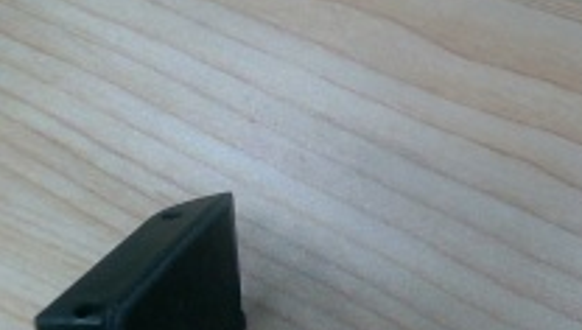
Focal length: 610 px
Question: From where the camera stands, is point 367,227 or point 272,23 closer?
Answer: I'd say point 367,227.

Question: Camera distance of point 449,227?
Answer: 10.7 centimeters or so.

Question: Which sits in front relative to the camera, point 71,169 or point 524,247?
Answer: Should be point 524,247.

